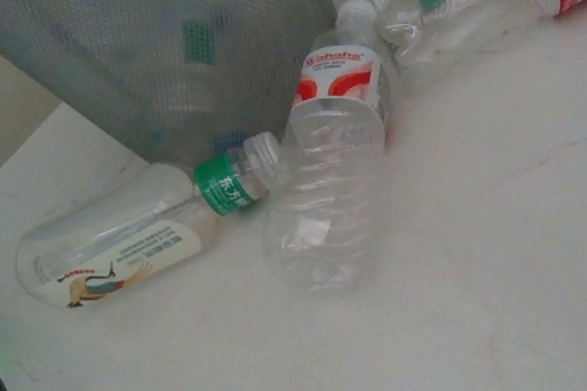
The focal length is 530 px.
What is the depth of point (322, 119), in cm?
33.7
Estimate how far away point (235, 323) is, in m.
0.35
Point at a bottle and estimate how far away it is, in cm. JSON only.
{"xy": [155, 222], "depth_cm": 35.8}
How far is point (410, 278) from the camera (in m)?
0.32
